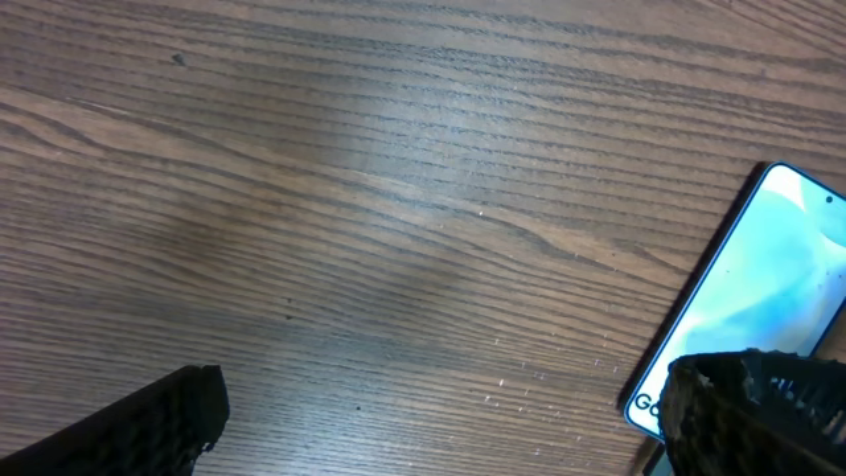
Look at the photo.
To line the gripper up with the phone seen at column 764, row 298, it needs to move 18.6 cm right.
The approach depth from the fingertips to the phone seen at column 764, row 298 is about 12.3 cm.
